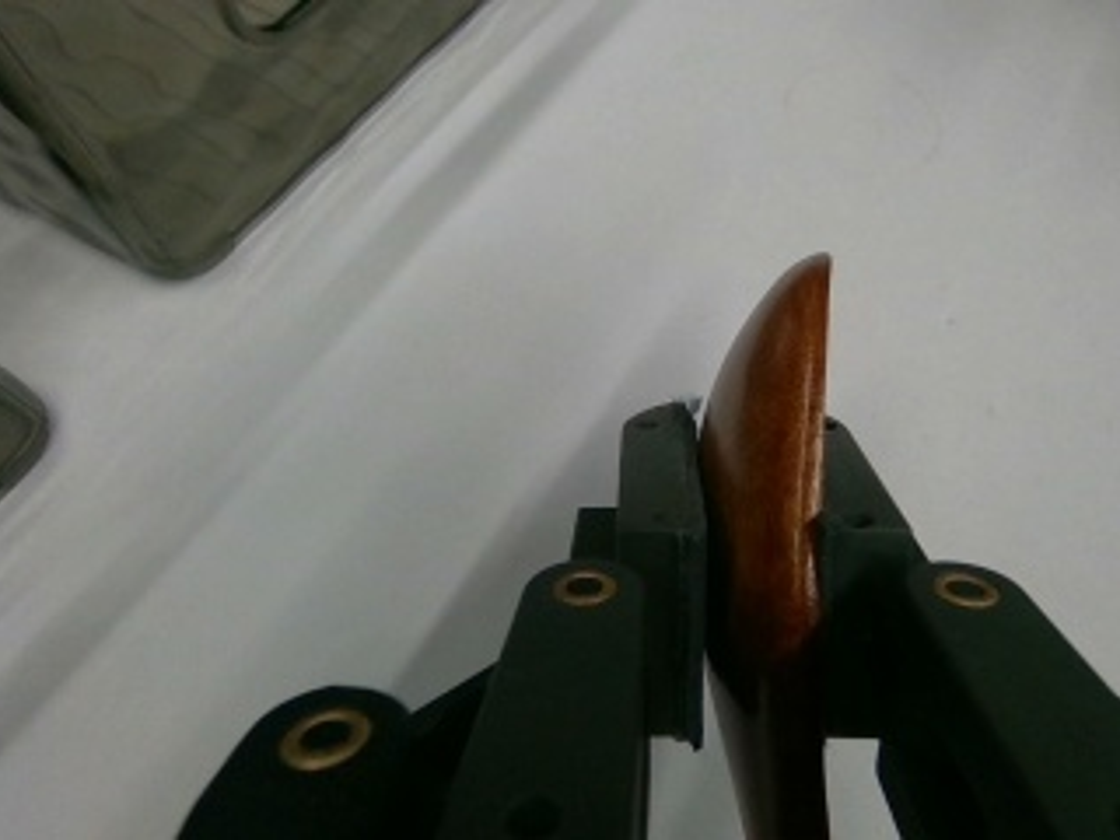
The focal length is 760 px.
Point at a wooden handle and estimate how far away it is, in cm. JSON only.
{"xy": [761, 421], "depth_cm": 8.3}
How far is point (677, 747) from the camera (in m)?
0.11
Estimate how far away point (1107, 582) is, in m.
0.14
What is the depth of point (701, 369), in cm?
15.4
